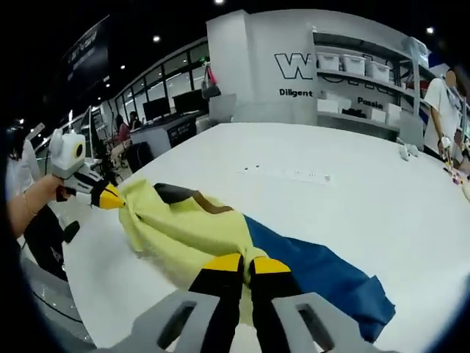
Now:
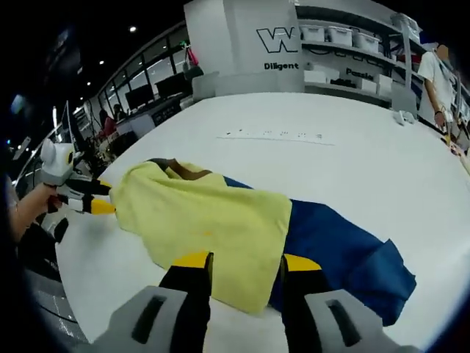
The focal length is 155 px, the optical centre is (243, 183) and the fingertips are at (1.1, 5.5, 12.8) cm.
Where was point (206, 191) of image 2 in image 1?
[226, 225]
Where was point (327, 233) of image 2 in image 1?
[323, 269]
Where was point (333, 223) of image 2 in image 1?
[328, 261]
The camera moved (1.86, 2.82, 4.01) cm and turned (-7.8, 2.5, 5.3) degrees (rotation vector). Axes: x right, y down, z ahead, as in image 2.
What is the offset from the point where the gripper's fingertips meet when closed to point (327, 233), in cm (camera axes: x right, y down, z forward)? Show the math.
Match in image 1: (323, 269)
Lens distortion: too large to triangulate
Depth by eye ≈ 14.9 cm
Right of the camera ≈ 9.5 cm
Down from the camera ≈ 5.6 cm
Offset = (right, down, depth) − fingertips = (9.5, 5.6, 14.9) − (1.1, 5.5, 12.8) = (8.4, 0.1, 2.1) cm
Between the fingers? no
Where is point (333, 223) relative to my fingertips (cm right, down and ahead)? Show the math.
Match in image 1: (328, 261)
Lens distortion: too large to triangulate
Depth by eye ≈ 15.5 cm
Right of the camera ≈ 10.6 cm
Down from the camera ≈ 4.7 cm
Offset = (right, down, depth) − fingertips = (10.6, 4.7, 15.5) − (1.1, 5.5, 12.8) = (9.5, -0.8, 2.7) cm
Between the fingers? no
